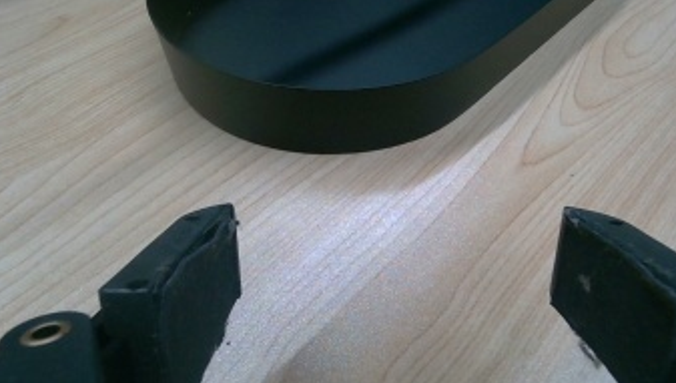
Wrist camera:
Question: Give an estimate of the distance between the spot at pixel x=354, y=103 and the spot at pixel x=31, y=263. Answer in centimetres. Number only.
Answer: 12.1

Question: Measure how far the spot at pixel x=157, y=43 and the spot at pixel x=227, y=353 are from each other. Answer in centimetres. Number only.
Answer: 16.6

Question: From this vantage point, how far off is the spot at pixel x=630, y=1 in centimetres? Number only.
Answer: 23.4

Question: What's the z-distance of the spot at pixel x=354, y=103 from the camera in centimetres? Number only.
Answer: 15.3

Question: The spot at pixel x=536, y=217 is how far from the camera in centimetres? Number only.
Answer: 15.1

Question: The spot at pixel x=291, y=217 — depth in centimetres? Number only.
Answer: 15.5

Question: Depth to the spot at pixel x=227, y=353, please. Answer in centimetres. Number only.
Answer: 12.6

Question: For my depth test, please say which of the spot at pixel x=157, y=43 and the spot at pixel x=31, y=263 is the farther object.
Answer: spot at pixel x=157, y=43

